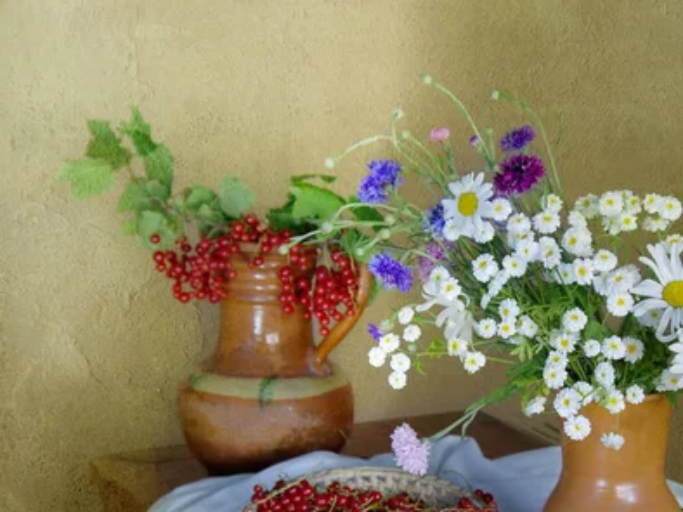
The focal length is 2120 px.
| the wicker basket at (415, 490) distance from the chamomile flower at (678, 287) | 0.4 m |
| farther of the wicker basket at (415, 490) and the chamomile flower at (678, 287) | The wicker basket |
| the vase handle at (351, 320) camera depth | 1.8 m |
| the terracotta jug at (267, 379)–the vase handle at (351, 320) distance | 0.1 m |
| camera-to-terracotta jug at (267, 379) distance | 1.8 m |
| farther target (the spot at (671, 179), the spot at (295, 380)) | The spot at (671, 179) |
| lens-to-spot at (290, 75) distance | 2.0 m |
